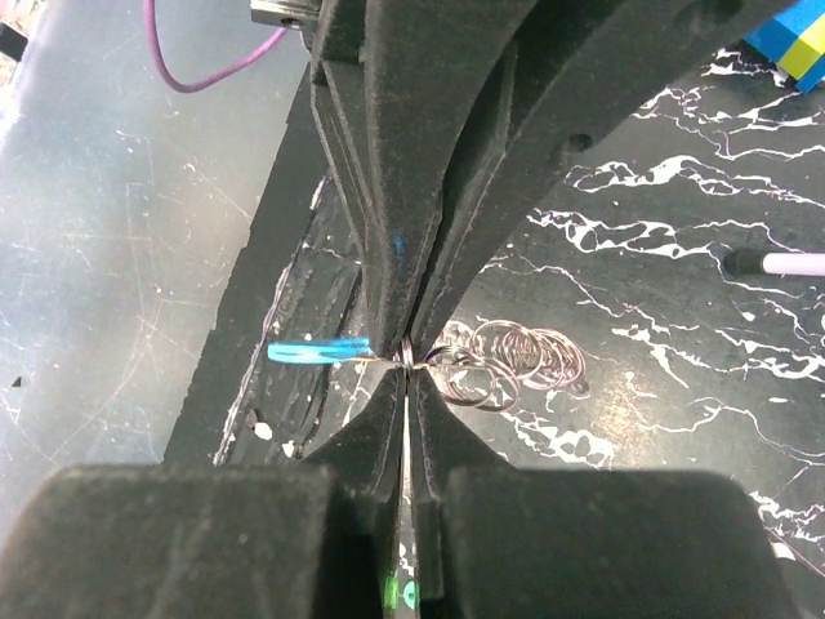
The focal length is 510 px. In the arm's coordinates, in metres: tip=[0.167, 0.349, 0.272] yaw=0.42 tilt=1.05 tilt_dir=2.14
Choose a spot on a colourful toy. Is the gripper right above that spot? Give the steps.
Colourful toy: at (792, 39)
Spot straight below the gripper: (491, 395)
Offset right in the picture ≈ 0.209 m
Offset up in the picture ≈ 0.232 m
Picture right, in the arm's axes = (cos(yaw), sin(yaw)) = (cos(0.42), sin(0.42)) = (0.913, 0.408)
Picture up, in the arm's axes = (-sin(yaw), cos(yaw)) = (-0.408, 0.913)
Move = offset right · picture right + offset up · picture up = 0.209 · (0.913, 0.408) + 0.232 · (-0.408, 0.913) = (0.096, 0.297) m
Target = tip + move = (0.167, 0.349) + (0.096, 0.297) = (0.263, 0.646) m
Distance to move = √(0.096² + 0.297²) = 0.312 m
Lined up (within 0.02 m)? 0.312 ≥ 0.02, so no
